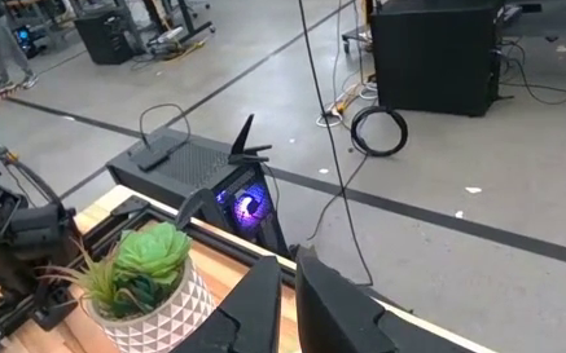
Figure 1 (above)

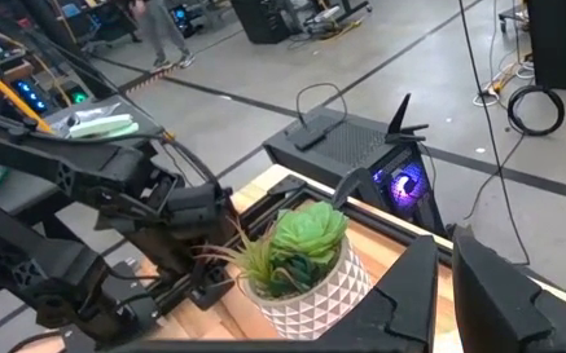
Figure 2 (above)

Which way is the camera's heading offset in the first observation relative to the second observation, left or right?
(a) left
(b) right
(b) right
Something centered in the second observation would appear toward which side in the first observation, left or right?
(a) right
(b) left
(b) left
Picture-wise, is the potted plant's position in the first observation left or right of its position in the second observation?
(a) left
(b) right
(a) left
